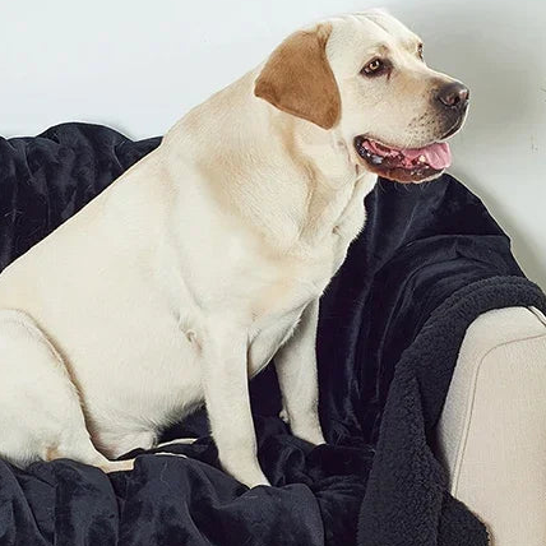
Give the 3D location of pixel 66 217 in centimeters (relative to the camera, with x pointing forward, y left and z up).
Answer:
(273, 35, 10)

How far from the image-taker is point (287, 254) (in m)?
2.39

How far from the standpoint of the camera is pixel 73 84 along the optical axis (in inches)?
115

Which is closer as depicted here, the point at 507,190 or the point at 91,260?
the point at 91,260

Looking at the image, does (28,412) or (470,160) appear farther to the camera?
(470,160)

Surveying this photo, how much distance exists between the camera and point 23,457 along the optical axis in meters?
2.37

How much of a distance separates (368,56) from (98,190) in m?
0.62

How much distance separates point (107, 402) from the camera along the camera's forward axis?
8.07 ft

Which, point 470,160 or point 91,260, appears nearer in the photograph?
point 91,260

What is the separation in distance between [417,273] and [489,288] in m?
0.32

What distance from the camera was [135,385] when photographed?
2.45 meters

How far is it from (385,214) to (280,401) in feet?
1.23

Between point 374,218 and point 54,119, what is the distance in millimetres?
628

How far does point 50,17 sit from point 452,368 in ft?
3.65

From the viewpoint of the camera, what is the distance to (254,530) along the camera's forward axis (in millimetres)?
2112

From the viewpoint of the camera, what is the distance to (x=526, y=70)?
2999mm

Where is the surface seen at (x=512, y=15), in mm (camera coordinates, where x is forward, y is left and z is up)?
(2988, -448, 480)

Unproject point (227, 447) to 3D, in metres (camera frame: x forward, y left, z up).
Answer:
(2.36, 0.07, -0.26)

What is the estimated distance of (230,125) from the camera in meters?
2.43

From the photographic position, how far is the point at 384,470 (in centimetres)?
214

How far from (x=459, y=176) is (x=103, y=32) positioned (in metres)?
0.72
